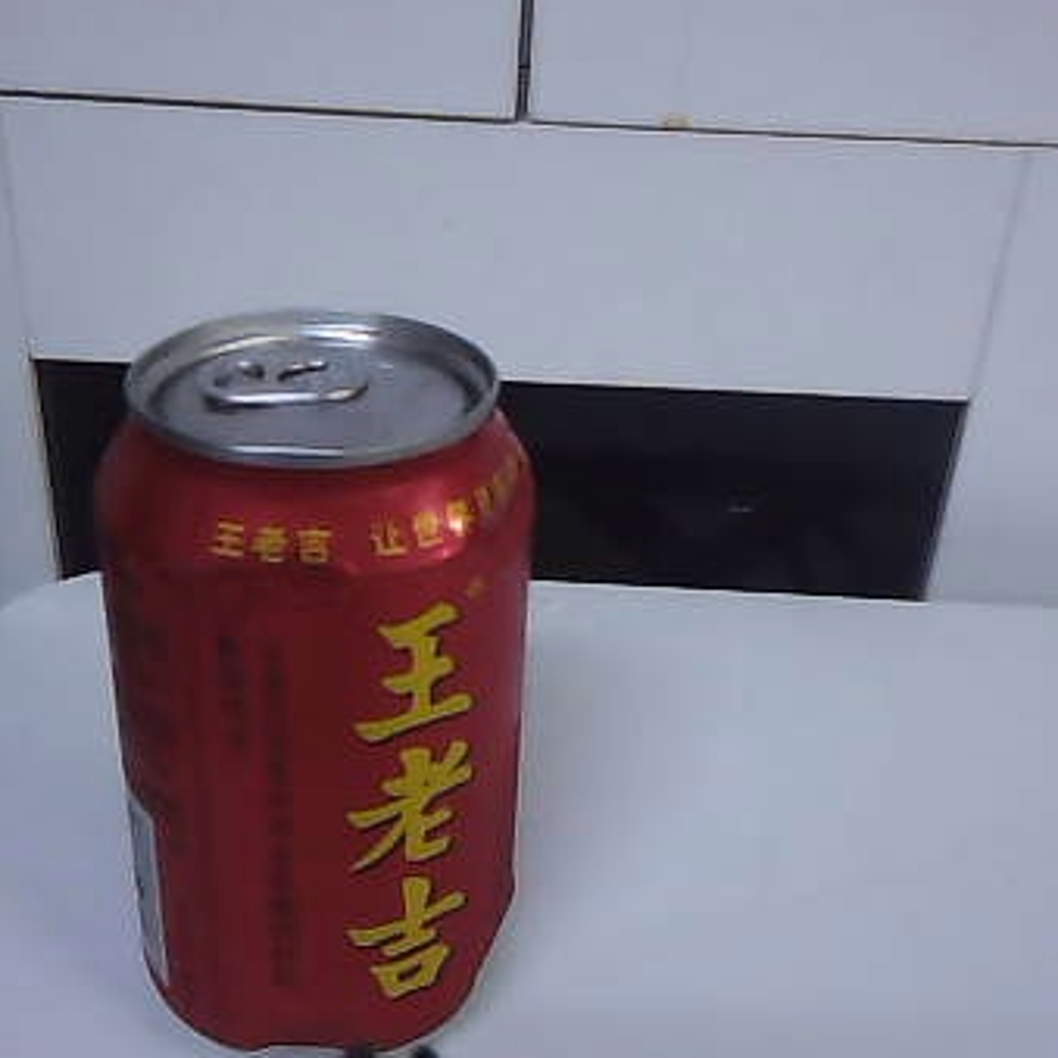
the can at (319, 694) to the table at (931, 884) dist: 14.8 cm.
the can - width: 6.0 cm.
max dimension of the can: 11.8 cm.
